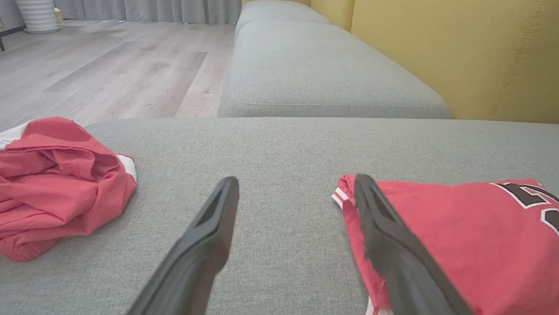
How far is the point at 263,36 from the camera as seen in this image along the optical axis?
110.4 cm

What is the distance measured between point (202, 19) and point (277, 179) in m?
3.706

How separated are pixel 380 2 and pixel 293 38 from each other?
1.528 feet

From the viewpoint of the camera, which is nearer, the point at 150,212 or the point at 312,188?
the point at 150,212

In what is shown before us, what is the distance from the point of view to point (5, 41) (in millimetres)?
2430

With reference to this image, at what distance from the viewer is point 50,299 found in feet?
0.703

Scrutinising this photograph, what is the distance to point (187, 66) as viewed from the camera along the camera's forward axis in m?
2.002

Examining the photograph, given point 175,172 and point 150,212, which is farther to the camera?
point 175,172

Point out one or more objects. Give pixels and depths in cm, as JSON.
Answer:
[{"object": "white ribbed pot", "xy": [36, 9], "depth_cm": 266.5}]

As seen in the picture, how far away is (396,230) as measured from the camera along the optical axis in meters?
0.076

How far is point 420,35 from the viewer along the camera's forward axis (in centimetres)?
90.1

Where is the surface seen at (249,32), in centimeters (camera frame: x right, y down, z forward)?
(-12.7, -53.5, 125.6)

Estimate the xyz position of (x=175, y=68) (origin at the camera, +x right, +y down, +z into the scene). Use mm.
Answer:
(-683, -586, 1965)

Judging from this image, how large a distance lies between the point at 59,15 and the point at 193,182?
3722 mm

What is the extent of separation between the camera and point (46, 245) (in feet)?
0.809

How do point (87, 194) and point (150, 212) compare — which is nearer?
point (87, 194)

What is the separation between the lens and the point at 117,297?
21.5 cm

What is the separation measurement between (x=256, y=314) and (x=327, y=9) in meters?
2.169
